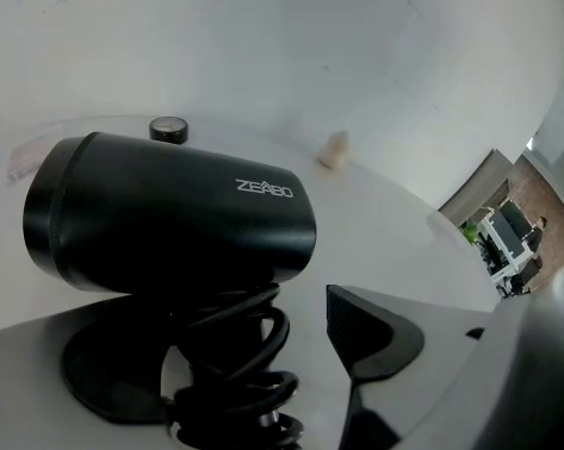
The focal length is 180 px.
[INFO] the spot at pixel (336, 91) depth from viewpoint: 10.8 inches
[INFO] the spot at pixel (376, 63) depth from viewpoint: 9.2 inches
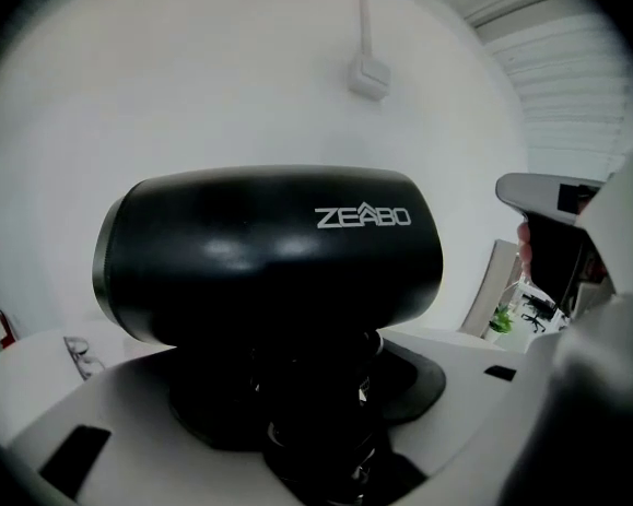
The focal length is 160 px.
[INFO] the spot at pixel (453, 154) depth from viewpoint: 15.4 inches
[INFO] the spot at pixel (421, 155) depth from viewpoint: 14.0 inches
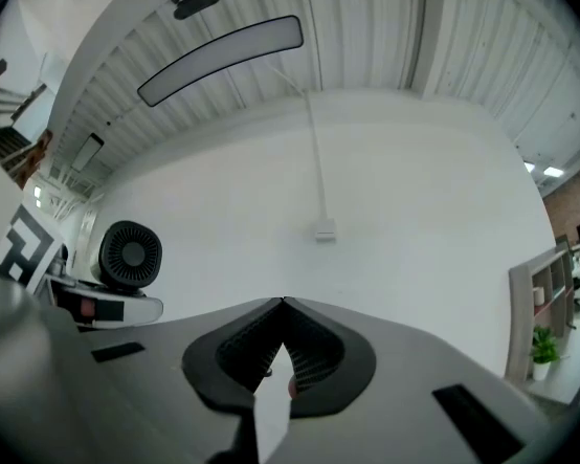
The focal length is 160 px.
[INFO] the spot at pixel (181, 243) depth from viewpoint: 33.0 inches
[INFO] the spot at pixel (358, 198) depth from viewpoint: 27.8 inches
